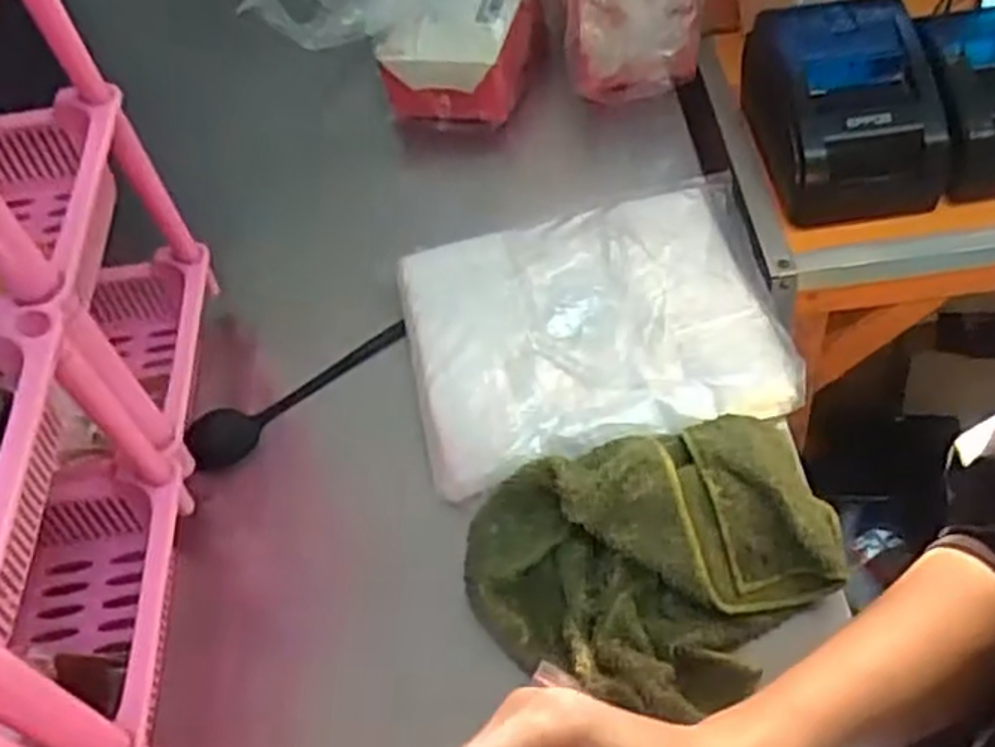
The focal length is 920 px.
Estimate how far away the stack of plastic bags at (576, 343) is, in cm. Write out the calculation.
Edges: (417, 397), (770, 302)
Real span ≈ 26.4 cm
Span in the image = sqrt((770 - 417)^2 + (397 - 302)^2) = 366 px
Distance = focal length * real span / span in the image = 920 * 26.4 / 366 = 66.4 cm
